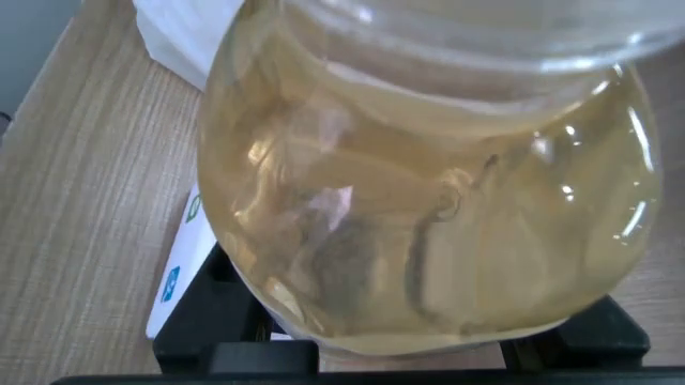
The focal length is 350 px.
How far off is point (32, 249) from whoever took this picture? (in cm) 15.1 cm
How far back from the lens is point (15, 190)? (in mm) 156 mm
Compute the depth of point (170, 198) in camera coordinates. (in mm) 197 mm
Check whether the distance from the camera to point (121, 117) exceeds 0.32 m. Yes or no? no
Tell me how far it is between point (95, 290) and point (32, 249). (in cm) 3.1 cm
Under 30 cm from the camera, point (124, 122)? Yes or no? yes
